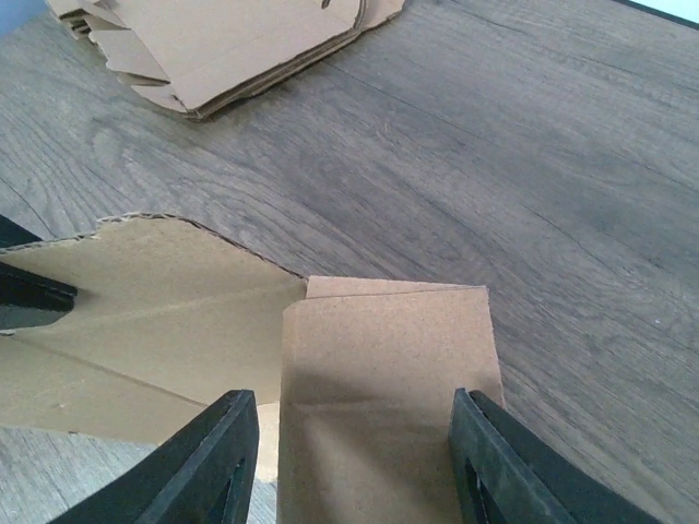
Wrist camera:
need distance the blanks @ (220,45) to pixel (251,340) 37.7 cm.
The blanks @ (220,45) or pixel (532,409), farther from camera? The blanks @ (220,45).
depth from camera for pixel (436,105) 38.1 cm.
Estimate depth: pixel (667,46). 38.5 cm.
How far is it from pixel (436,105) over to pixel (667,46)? 22.0 cm.
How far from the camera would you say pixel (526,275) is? 30.4 cm.
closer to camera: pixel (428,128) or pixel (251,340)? Pixel (251,340).
